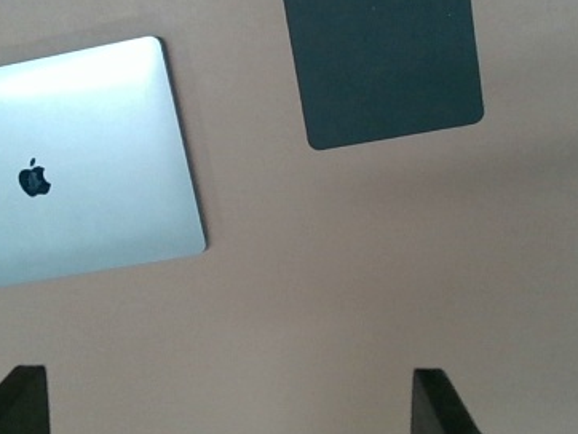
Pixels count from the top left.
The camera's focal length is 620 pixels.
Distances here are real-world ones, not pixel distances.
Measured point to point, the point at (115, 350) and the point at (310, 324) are 20.3 cm apart.
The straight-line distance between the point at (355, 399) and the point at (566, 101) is 36.1 cm.
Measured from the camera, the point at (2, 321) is 64.0 cm away.
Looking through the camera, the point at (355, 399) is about 66.0 cm away.
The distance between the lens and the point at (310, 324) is 63.6 cm.
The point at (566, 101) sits 56.7 cm from the camera.
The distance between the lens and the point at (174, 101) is 57.0 cm.
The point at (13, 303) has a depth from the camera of 63.4 cm.
